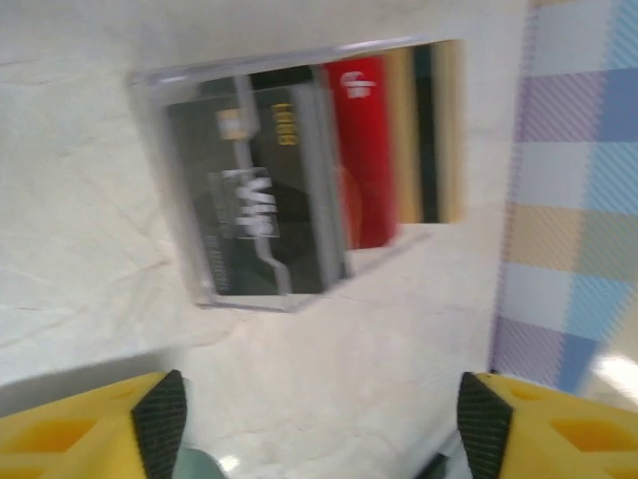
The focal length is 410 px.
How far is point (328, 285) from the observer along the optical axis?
0.178 metres

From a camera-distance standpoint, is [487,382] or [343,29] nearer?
[487,382]

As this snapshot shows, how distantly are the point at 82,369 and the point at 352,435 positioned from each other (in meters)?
0.229

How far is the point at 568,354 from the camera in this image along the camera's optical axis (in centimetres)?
58.7

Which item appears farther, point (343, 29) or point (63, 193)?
point (343, 29)

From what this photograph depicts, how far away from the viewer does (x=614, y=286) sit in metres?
0.540

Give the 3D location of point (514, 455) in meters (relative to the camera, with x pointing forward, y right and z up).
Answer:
(0.070, 0.034, -0.037)

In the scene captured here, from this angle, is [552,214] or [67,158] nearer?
[67,158]

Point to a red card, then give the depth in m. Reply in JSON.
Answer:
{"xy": [363, 152], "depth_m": 0.183}

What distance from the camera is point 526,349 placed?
2.046ft

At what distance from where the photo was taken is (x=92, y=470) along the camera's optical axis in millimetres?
58

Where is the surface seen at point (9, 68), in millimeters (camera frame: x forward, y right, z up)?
(129, -98, 54)

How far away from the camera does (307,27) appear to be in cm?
22.3

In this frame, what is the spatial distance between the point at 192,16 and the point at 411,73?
0.099 m

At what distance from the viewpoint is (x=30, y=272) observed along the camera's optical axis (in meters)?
0.142

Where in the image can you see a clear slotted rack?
[245, 298]

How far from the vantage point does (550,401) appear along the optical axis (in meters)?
0.074

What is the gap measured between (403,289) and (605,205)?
0.363 m

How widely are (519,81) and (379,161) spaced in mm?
419

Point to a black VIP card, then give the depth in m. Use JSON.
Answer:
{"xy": [251, 211], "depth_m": 0.169}
